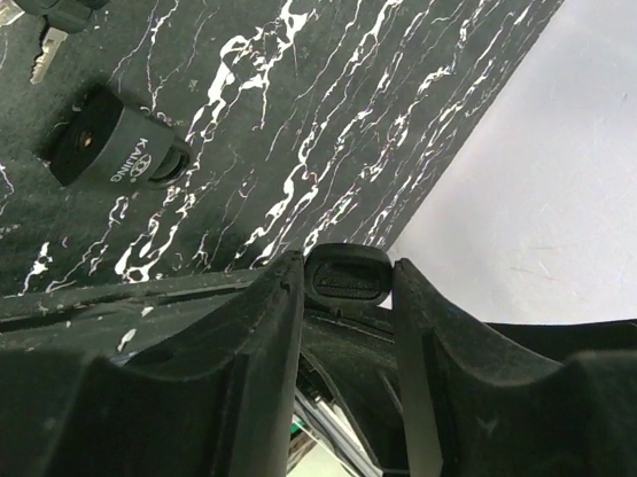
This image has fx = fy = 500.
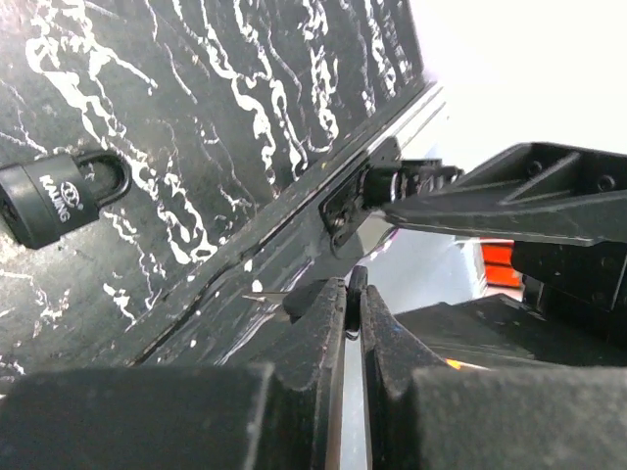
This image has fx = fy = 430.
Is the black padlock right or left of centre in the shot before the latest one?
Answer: left
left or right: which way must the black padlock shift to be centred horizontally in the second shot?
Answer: right
